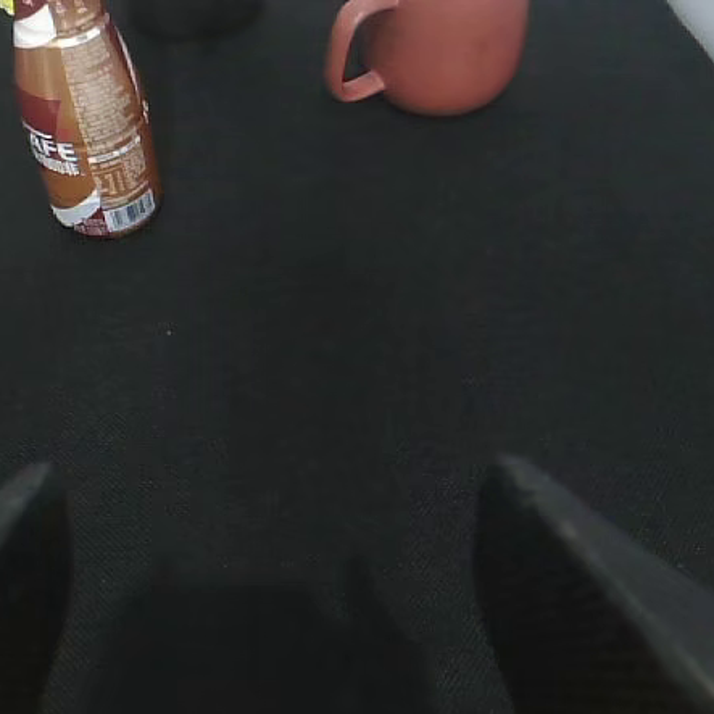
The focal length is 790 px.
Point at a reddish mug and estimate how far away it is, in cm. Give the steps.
Pixel: (434, 53)
Edge pixels: (326, 58), (519, 58)
Apparent span = 519 - 326 = 193 px
True span ~ 8.4 cm
Depth = focal length * true span / apparent span = 790 * 8.4 / 193 = 34.4 cm
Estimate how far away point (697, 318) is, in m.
0.28
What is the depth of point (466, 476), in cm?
24.9
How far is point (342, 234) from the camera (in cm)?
31.8
